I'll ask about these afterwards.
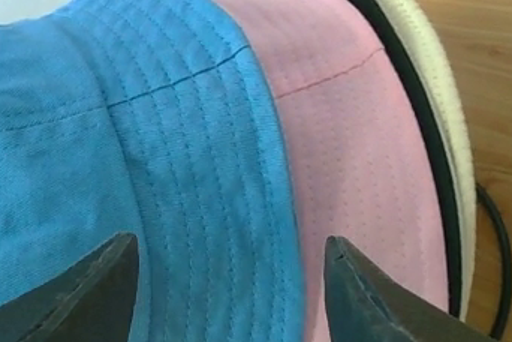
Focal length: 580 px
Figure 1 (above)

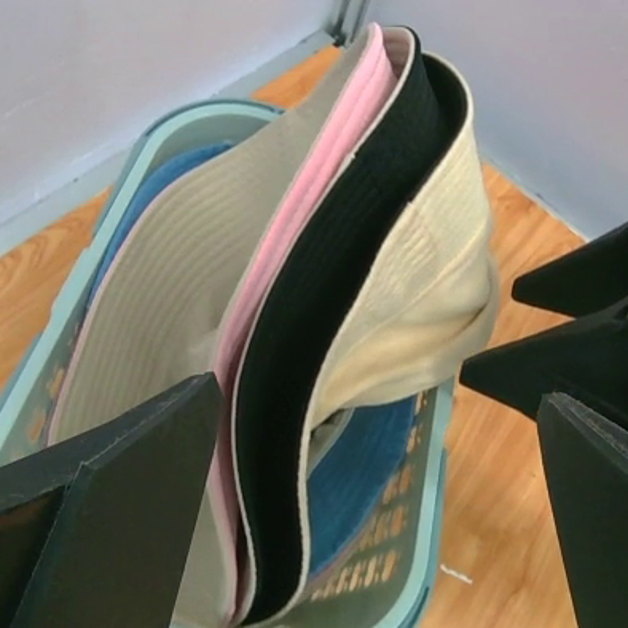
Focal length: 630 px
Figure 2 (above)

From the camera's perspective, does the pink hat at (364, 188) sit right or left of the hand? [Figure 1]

Right

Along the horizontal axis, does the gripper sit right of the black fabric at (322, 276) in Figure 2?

Yep

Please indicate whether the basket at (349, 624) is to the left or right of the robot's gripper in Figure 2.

Left

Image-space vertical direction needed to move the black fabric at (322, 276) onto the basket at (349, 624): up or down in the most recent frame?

Down

